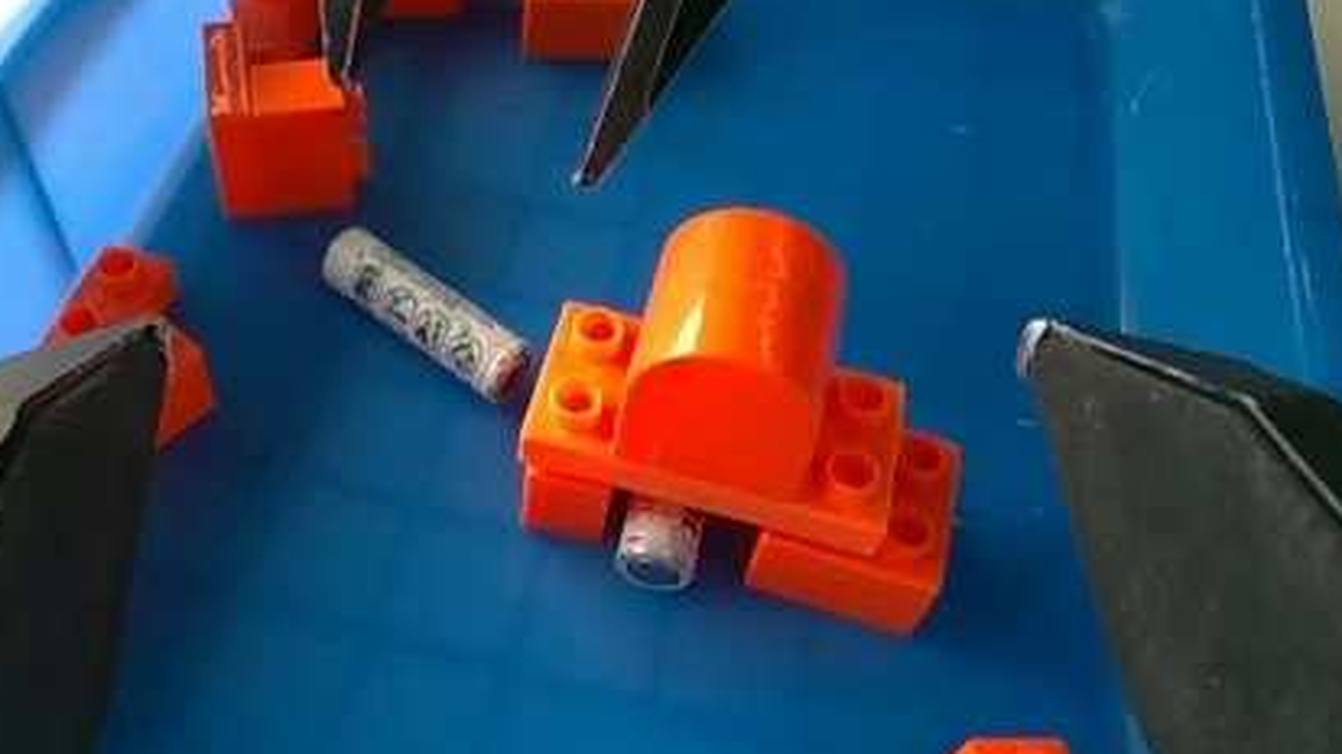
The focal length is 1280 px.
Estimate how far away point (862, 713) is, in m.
0.209
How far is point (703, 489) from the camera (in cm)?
20.4
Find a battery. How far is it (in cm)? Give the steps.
Position in the image: (661, 534)
Opposite edges: (649, 585), (669, 503)
Size in the image = √((669 - 649)² + (585 - 503)²) = 84 px
Real size ≈ 1.5 cm
Depth = focal length · real size / size in the image = 1280 · 1.5 / 84 = 22.9 cm
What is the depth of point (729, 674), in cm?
21.3
